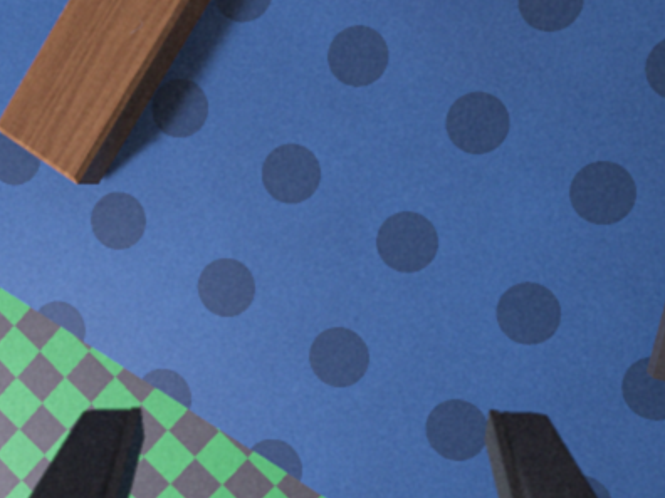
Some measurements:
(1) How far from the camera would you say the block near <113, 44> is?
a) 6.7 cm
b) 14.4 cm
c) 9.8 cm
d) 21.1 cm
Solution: d
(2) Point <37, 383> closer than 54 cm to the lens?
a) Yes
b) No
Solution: a
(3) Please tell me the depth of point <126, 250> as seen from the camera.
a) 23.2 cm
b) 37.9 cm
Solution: a
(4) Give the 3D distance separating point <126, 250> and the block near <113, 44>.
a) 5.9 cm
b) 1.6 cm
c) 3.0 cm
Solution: a
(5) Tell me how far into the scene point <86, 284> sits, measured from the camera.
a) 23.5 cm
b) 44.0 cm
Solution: a
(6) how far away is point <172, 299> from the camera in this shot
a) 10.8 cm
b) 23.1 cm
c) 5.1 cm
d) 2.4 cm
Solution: b
